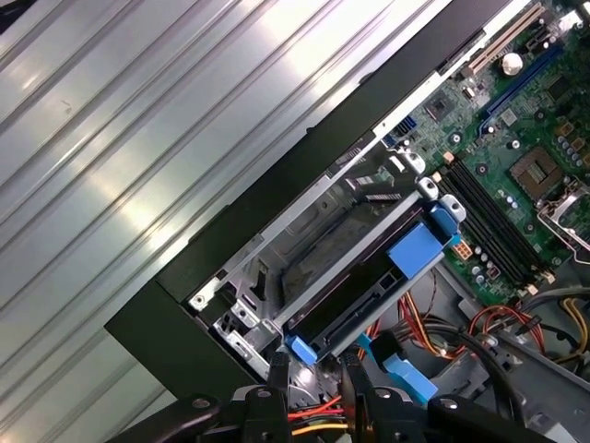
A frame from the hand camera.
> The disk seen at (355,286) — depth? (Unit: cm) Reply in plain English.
Around 20.3cm.
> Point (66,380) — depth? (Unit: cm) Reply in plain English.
Around 35.3cm.
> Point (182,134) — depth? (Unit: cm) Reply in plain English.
Around 34.3cm.
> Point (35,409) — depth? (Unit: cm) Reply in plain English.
Around 35.2cm.
